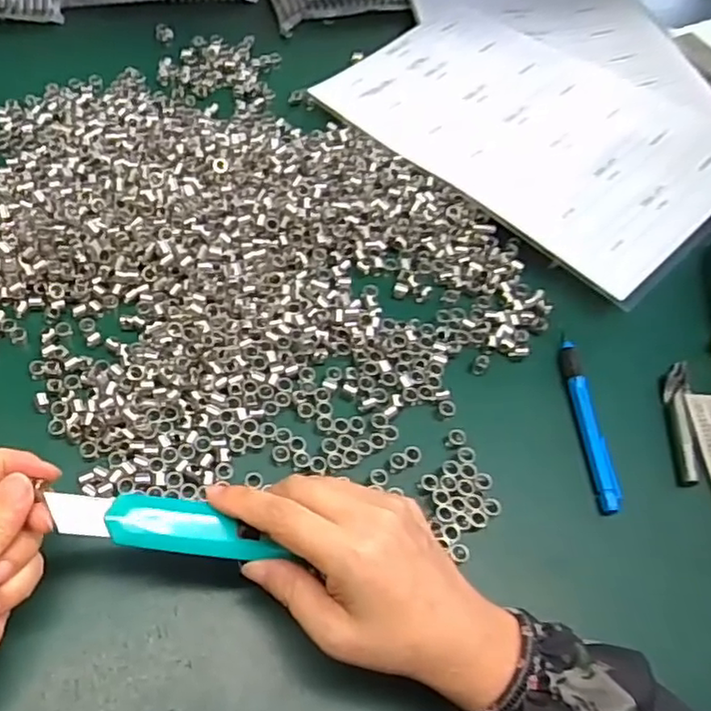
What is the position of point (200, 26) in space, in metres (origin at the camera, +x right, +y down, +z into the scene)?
(-0.148, -0.300, 0.599)

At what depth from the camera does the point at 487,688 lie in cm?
27.7

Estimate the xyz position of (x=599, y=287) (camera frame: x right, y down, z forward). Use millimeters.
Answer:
(158, -43, 483)

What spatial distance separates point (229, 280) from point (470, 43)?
0.359m

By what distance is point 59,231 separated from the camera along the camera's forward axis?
0.410 meters

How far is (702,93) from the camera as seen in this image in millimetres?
627

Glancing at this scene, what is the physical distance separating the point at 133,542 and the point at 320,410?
0.156m

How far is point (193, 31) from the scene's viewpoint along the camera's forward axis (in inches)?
23.27

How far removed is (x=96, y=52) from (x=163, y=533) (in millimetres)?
492

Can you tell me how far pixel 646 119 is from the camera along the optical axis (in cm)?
59.3

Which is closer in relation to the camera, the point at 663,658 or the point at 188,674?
the point at 188,674

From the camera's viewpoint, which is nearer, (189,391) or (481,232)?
(189,391)

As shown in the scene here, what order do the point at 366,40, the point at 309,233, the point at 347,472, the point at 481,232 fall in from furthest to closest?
the point at 366,40 → the point at 481,232 → the point at 309,233 → the point at 347,472

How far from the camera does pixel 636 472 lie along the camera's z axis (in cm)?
43.2

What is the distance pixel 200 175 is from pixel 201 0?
0.258 meters

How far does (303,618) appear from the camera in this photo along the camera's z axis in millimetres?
279

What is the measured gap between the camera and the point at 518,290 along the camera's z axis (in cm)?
48.8

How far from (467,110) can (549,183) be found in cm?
9.8

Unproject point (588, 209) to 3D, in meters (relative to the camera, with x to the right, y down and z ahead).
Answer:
(0.162, -0.104, 0.523)

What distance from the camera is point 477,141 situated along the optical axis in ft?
1.801

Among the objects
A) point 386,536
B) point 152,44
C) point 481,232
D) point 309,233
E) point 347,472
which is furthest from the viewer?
point 152,44

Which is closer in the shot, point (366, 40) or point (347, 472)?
point (347, 472)

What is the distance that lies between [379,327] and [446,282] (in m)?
0.070
